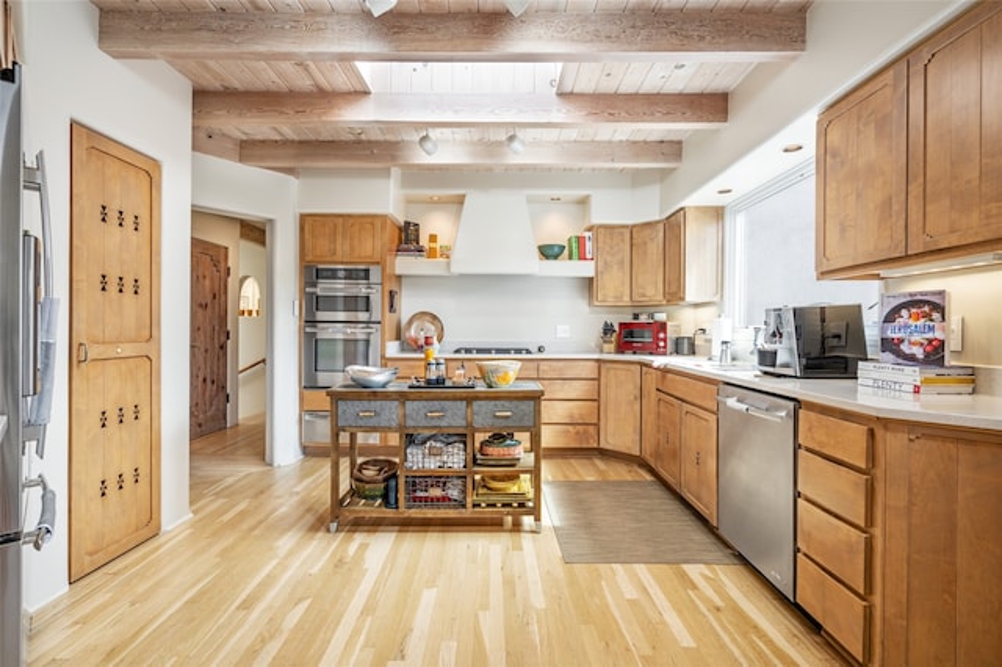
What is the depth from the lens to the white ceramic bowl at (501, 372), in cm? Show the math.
Opposite edges: (477, 366), (520, 365)
Real span across the line of sight ≈ 24.5 cm
Span in the image = √((520 − 477)² + (366 − 365)²) = 43 px
Focal length ≈ 520 px
Distance from the camera = focal length × real span ÷ span in the image = 520 × 24.5 ÷ 43 = 296.3 cm
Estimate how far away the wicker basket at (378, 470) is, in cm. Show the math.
Opposite edges: (352, 473), (397, 467)
Real span across the line of sight ≈ 26.6 cm
Span in the image = √((397 − 352)² + (473 − 467)²) = 45 px
Distance from the camera = focal length × real span ÷ span in the image = 520 × 26.6 ÷ 45 = 307.4 cm
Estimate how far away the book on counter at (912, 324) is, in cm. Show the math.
Opposite edges: (912, 292), (912, 365)
Real span across the line of sight ≈ 29.3 cm
Span in the image = 365 − 292 = 73 px
Distance from the camera = focal length × real span ÷ span in the image = 520 × 29.3 ÷ 73 = 208.7 cm
